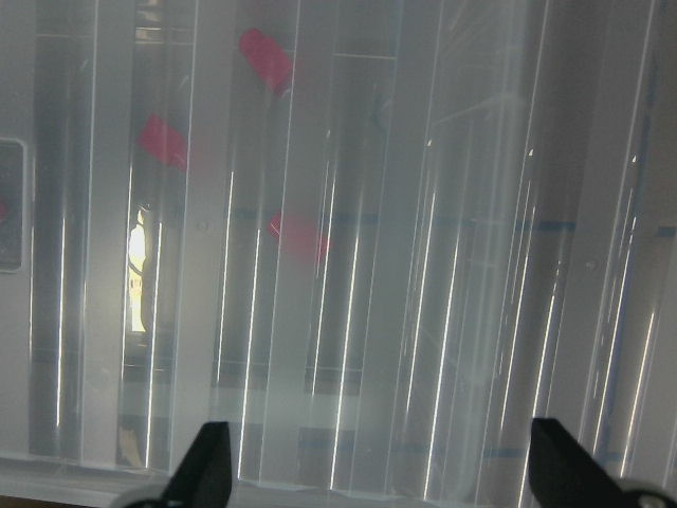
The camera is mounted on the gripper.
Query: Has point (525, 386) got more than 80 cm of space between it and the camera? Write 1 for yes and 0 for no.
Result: 0
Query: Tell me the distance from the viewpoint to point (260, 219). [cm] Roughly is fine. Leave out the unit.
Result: 46
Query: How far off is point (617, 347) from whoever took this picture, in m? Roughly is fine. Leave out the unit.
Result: 0.49
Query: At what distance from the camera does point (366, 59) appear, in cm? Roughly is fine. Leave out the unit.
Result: 44
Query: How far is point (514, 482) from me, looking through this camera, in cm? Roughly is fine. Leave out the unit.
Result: 51
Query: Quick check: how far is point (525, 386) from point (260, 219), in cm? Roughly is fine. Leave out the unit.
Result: 31
